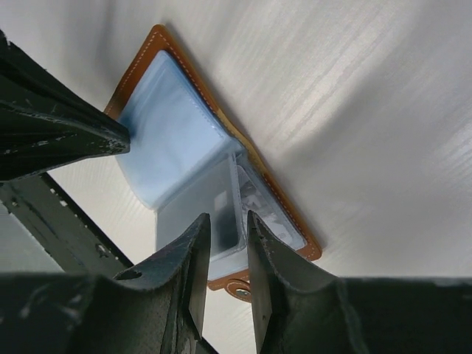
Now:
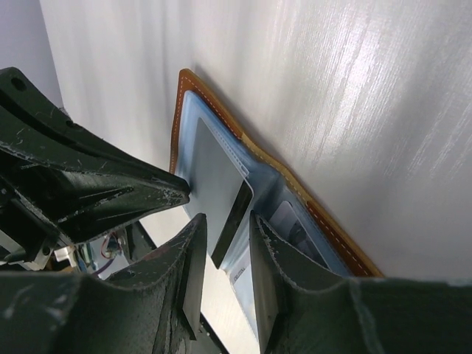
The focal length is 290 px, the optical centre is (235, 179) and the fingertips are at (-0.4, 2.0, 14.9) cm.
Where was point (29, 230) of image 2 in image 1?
out of view
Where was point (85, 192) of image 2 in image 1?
[19, 130]
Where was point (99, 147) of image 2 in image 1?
[44, 79]
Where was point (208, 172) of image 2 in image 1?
[162, 128]
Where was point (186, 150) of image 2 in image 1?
[138, 102]
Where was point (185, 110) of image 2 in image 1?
[153, 68]
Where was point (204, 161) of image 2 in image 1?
[160, 118]
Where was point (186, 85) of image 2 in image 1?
[160, 43]
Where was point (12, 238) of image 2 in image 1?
out of view
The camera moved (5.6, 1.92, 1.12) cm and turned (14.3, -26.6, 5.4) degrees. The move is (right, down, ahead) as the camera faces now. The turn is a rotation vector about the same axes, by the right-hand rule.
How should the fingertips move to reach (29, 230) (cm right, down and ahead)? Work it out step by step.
In image 1: out of view, so can't triangulate
Estimated depth ≈ 16.8 cm
Right of the camera ≈ -12.2 cm
Down from the camera ≈ 3.0 cm
From the fingertips = (right, down, depth) - fingertips = (-12.2, 3.0, 16.8) - (-0.4, 2.0, 14.9) = (-11.8, 1.0, 1.9) cm
Would closing now pinch that exact spot? no
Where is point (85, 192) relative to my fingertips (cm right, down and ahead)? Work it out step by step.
In image 1: (19, 130)
Lens distortion: small
With the camera's turn undone = (19, 130) rotated by (-14.3, 26.6, -5.4) degrees = (184, 217)
Parallax in x = 184 - 85 = 99 px
Pixels from centre = 184 - 235 = -51 px
Depth = (focal length × move right - pixels from centre × move ahead) / parallax = (290 × 5.6 - (-51) × 1.12) / 99 = (1624 - (-57.12)) / 99 = 1681.12 / 99 = 17.0 cm
Right of the camera = (x - centre x) × depth / focal length = (85 - 235) × 17.0 / 290 = -8.8 cm
Down from the camera = (y - centre y) × depth / focal length = (192 - 179) × 17.0 / 290 = 0.8 cm
From the fingertips = (right, down, depth) - fingertips = (-8.8, 0.8, 17.0) - (-0.4, 2.0, 14.9) = (-8.4, -1.2, 2.1) cm
Would closing now pinch that exact spot? no
